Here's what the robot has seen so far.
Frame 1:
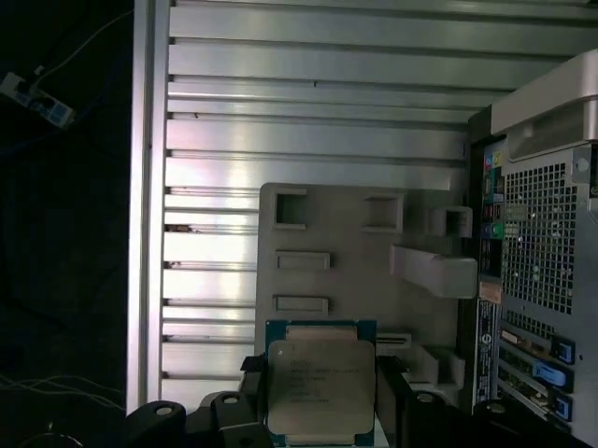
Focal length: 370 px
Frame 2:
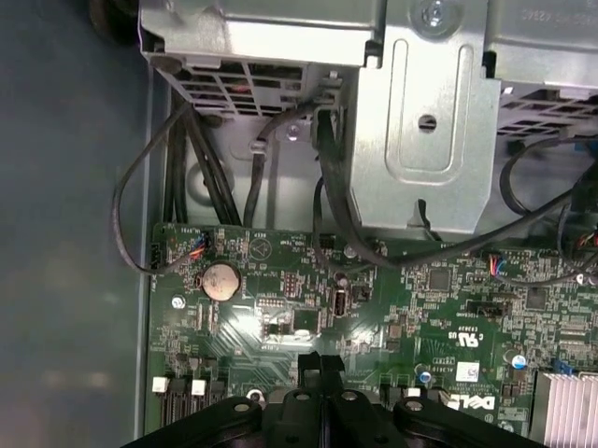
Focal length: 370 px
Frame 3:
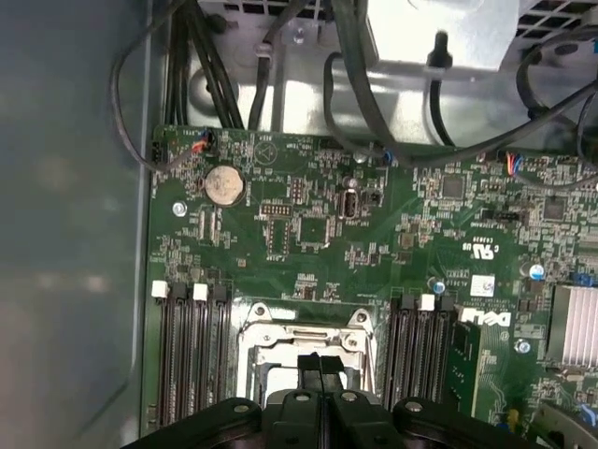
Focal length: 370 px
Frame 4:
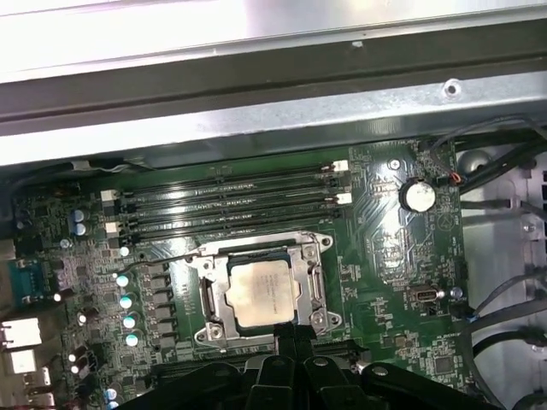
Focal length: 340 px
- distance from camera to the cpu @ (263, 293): 23 cm
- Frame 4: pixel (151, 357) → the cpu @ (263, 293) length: 9 cm
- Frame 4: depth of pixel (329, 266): 24 cm
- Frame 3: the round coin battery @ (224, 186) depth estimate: 19 cm
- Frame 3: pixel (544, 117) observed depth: 18 cm
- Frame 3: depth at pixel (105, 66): 15 cm
